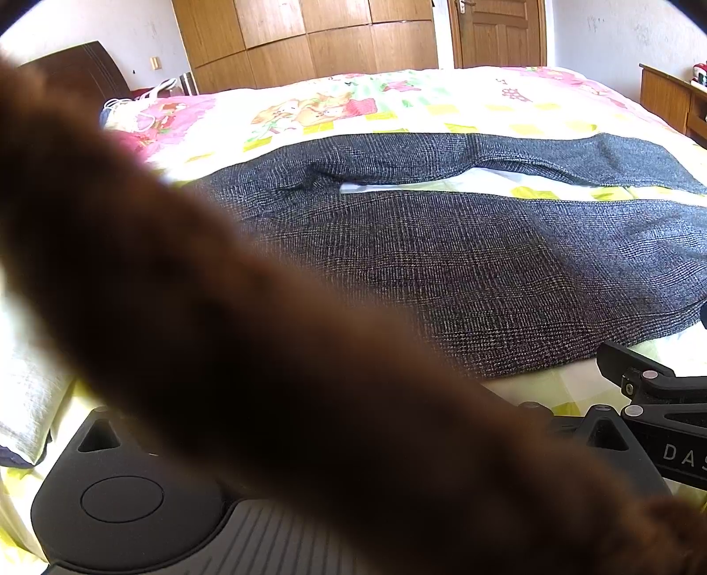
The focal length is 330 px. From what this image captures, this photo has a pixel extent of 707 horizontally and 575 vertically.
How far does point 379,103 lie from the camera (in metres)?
0.575

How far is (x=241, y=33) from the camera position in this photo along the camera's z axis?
4.927ft

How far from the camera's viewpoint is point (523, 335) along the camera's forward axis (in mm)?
175

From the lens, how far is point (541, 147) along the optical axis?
1.182ft

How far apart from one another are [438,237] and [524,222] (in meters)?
0.081

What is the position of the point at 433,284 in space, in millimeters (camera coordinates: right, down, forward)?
(52, -14, 216)

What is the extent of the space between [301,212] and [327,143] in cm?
8.7

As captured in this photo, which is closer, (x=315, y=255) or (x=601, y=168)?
(x=315, y=255)

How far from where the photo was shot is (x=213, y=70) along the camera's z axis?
167.3cm

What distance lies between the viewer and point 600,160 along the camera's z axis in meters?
0.317

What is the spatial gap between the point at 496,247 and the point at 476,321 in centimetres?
8.0

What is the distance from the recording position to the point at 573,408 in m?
0.142

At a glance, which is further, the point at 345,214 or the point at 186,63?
the point at 186,63

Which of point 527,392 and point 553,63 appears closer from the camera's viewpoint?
point 527,392

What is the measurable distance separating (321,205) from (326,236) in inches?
1.80

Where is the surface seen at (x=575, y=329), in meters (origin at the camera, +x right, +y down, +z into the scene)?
(0.137, 0.015, 0.172)

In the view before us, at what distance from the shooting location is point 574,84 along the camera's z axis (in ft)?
2.231

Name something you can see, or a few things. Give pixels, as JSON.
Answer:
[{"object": "blurred brown mass", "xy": [265, 332]}]
